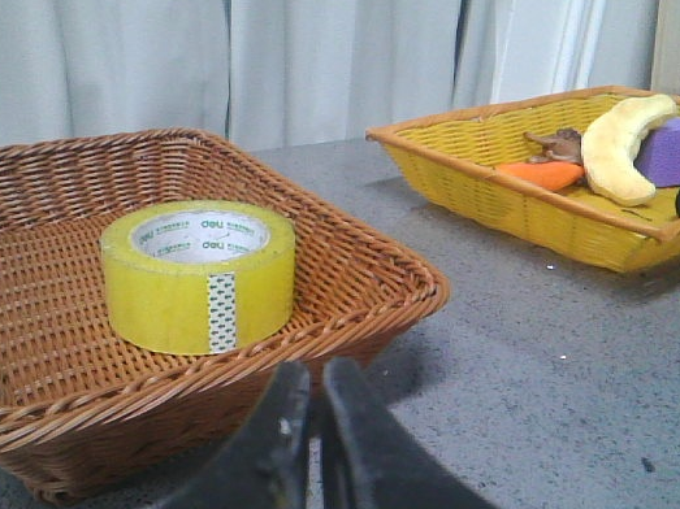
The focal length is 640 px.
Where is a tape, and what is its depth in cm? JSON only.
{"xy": [199, 270], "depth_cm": 33.2}
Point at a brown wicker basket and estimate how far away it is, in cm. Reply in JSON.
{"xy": [22, 381], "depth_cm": 32.9}
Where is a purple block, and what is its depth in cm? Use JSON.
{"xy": [670, 157], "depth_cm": 63.1}
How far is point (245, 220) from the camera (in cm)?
40.3
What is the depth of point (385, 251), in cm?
36.4
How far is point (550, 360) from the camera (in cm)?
38.3
